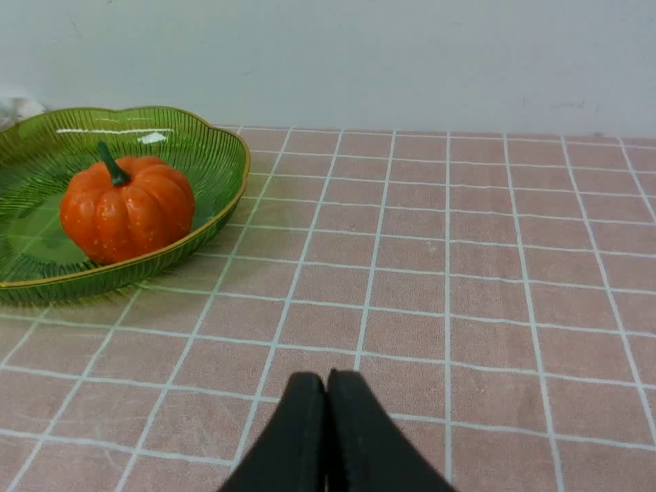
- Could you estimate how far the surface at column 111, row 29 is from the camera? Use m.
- 0.560 m
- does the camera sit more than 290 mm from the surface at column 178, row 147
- Yep
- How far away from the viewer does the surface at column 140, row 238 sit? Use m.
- 0.372 m
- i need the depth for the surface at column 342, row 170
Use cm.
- 52.0 cm
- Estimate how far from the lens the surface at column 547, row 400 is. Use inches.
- 12.4 in
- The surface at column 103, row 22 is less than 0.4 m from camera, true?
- Nope
